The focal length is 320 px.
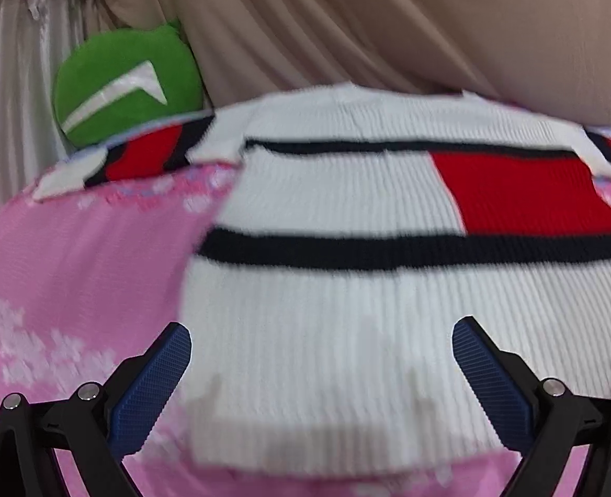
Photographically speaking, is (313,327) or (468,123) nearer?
(313,327)

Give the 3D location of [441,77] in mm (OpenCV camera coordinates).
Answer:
(250, -311, 493)

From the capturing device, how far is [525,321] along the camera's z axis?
0.553 feet

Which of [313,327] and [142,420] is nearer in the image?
[142,420]

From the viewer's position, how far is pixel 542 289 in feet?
0.601

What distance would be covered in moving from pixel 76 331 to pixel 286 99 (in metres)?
0.415

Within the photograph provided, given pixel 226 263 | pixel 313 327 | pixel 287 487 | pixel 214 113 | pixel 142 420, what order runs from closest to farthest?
pixel 142 420 < pixel 287 487 < pixel 313 327 < pixel 226 263 < pixel 214 113

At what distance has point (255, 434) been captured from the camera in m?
0.144

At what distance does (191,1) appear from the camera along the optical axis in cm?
45.6

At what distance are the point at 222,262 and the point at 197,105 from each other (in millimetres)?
501

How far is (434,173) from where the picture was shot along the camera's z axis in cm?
30.9

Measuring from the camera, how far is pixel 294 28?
0.482m

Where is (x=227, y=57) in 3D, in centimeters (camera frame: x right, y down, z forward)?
(-15.7, -36.8, 53.5)

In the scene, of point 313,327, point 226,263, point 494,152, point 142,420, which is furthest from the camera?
point 494,152

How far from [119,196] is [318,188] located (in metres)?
0.241

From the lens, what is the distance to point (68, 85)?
479 mm

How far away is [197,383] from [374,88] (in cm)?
57.6

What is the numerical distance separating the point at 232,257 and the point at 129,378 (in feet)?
0.535

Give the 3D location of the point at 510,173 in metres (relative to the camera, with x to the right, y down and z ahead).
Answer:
(0.224, -0.079, 0.293)

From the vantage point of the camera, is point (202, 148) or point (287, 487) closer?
point (287, 487)

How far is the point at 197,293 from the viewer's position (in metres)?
0.211

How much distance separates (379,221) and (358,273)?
6.2 cm

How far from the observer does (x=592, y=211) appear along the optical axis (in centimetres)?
23.3
